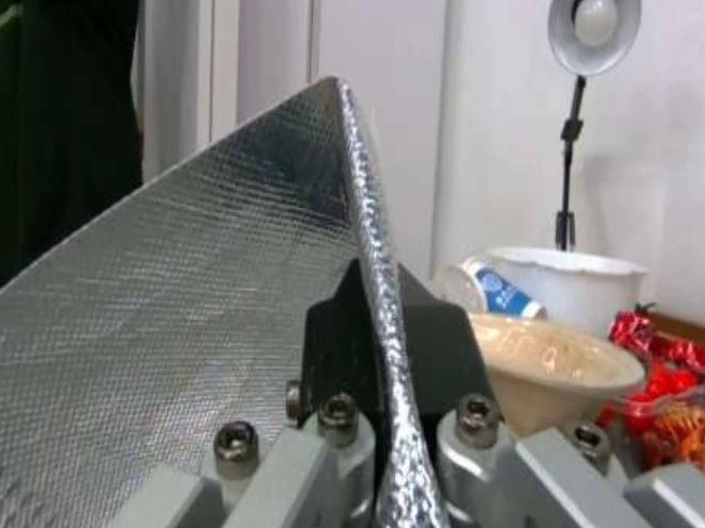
pixel x=475, y=117 vs pixel x=365, y=298 closest ... Pixel x=365, y=298
camera-nearest of pixel x=201, y=76 and pixel x=638, y=168 ... Pixel x=638, y=168
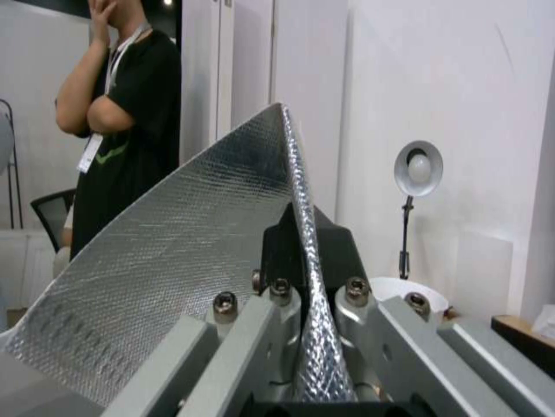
pixel x=33, y=191 vs pixel x=290, y=71 closest ... Pixel x=290, y=71
camera-nearest of pixel x=446, y=24 and pixel x=269, y=41 ... Pixel x=446, y=24
